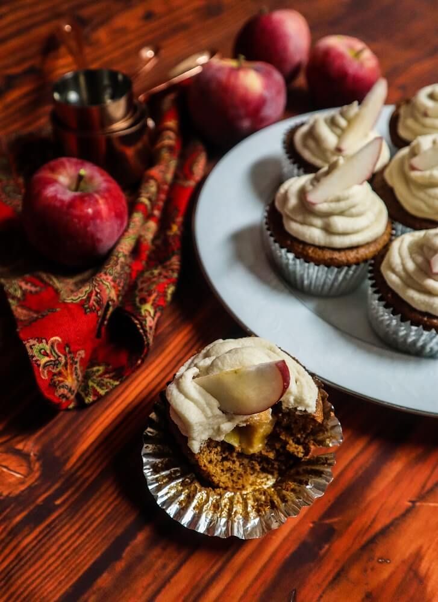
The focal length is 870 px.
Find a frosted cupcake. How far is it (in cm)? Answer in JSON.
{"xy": [328, 225], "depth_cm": 52.1}
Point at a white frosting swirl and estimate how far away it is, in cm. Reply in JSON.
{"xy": [206, 406], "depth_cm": 42.7}
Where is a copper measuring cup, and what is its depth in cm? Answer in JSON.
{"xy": [109, 108], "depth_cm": 56.5}
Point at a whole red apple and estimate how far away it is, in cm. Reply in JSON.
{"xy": [73, 211], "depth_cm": 52.3}
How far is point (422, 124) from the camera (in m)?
0.603
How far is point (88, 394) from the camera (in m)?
0.489
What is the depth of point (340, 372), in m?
0.490
